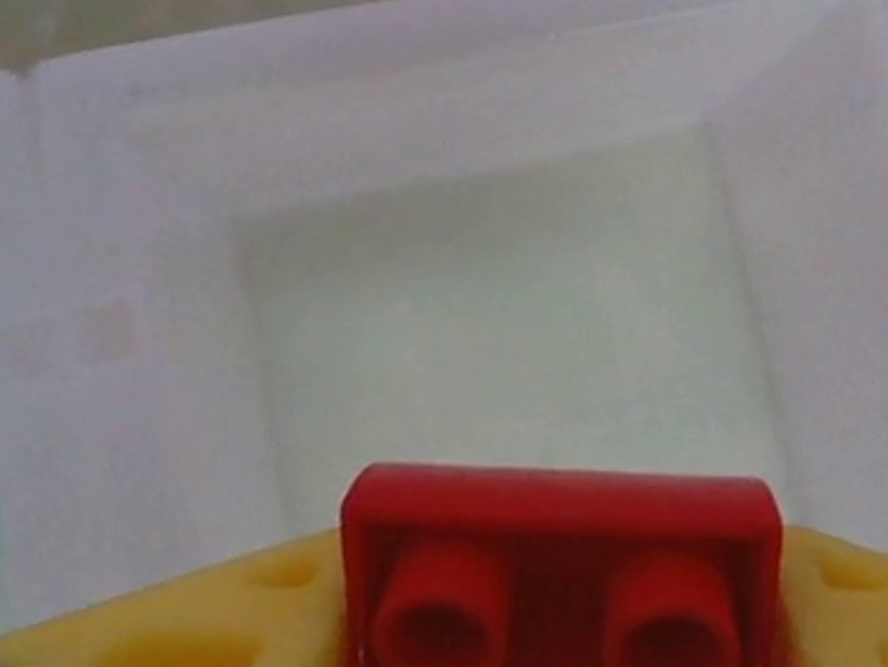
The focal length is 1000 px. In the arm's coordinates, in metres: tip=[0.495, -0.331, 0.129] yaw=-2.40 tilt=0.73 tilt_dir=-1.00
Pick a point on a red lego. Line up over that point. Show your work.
Red lego: at (563, 604)
Where the gripper would land: (566, 512)
Gap right in the image: about -0.004 m
Gap up in the image: about -0.004 m
Image right, in the arm's axes = (cos(yaw), sin(yaw)) = (cos(-2.40), sin(-2.40)) = (-0.737, -0.675)
Image up, in the arm's axes = (-sin(yaw), cos(yaw)) = (0.675, -0.737)
Move = gap right * image right + gap up * image up = -0.004 * (-0.737, -0.675) + (-0.004) * (0.675, -0.737) = (0.000, 0.006) m
Target = tip + move = (0.495, -0.331) + (0.000, 0.006) = (0.495, -0.325) m
Length of the move = sqrt(0.000^2 + 0.006^2) = 0.006 m
Lined up before moving (within 0.02 m)? 0.006 < 0.02, so yes
